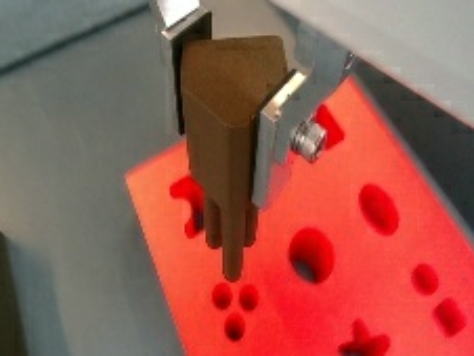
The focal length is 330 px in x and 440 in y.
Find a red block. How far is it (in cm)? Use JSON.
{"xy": [357, 310], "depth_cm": 24.2}
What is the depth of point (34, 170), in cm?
35.0
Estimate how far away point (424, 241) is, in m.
0.26
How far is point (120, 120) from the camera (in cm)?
37.1
